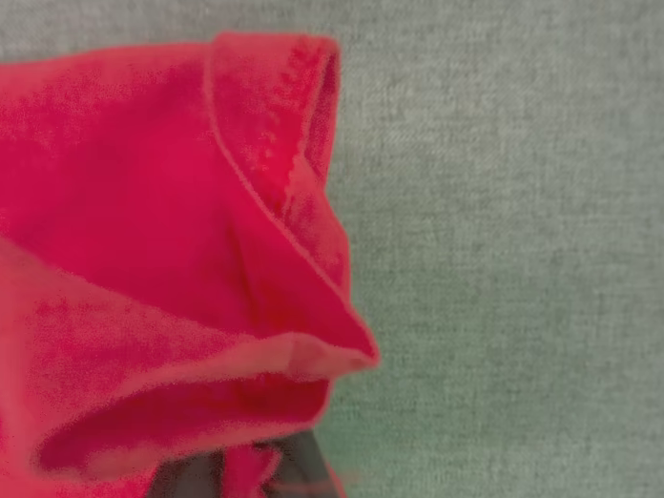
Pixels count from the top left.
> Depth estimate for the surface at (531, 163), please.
129 millimetres
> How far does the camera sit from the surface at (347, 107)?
122 millimetres
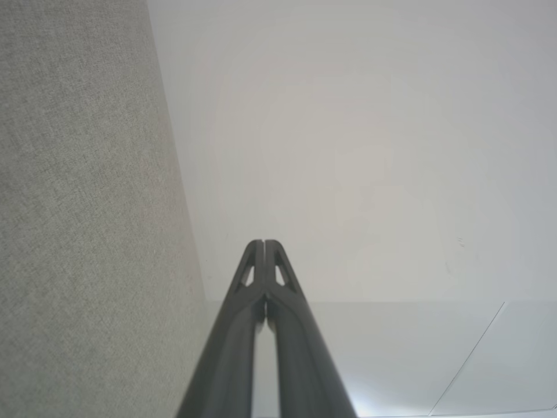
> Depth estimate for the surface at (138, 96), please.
266 millimetres
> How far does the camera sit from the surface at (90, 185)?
192 millimetres
